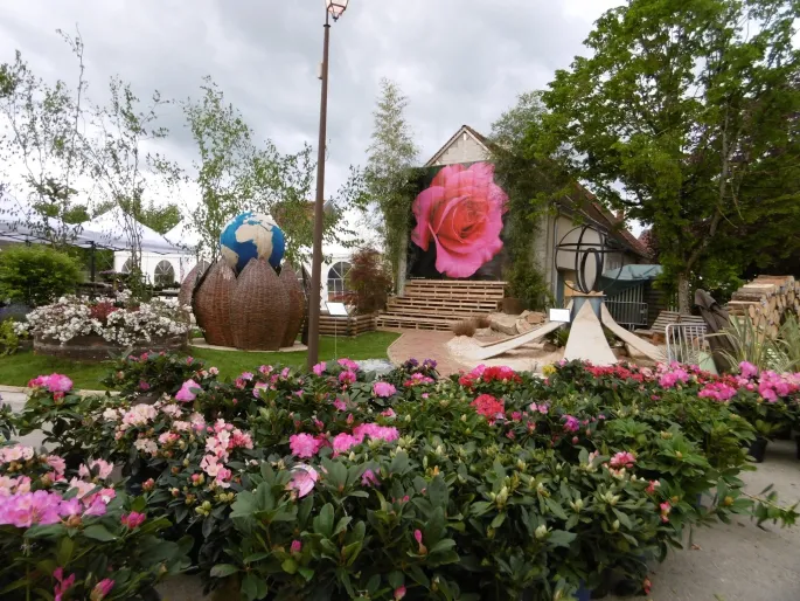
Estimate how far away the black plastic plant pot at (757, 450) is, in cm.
357.8
